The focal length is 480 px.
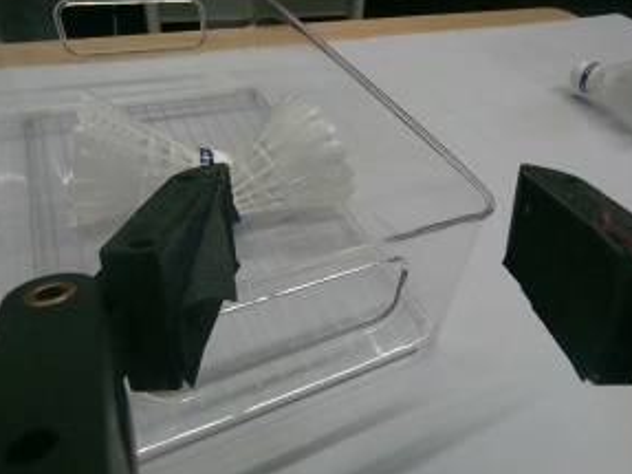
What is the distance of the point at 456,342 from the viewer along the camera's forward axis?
0.210 m

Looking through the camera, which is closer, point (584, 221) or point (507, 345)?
point (584, 221)

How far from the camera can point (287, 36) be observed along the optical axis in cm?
28.6

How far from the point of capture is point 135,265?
0.075 metres

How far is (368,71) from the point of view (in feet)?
1.361

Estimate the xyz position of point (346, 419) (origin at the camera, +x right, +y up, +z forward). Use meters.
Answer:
(0.012, -0.069, 0.180)

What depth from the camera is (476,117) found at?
0.368 m

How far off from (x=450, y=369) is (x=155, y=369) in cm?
14.8

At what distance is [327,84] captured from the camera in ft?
0.833

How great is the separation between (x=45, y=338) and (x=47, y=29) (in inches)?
11.65

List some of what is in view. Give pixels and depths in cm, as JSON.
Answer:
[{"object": "bin", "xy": [412, 131], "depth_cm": 19.4}]

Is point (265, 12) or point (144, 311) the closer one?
point (144, 311)

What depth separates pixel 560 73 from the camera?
44.9 cm

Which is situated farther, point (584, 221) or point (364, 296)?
point (364, 296)

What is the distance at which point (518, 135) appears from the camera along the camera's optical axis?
0.353m

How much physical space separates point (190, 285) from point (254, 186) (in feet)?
0.480

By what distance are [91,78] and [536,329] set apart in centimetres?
31.9

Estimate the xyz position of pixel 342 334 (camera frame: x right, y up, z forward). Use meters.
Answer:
(0.009, -0.033, 0.164)
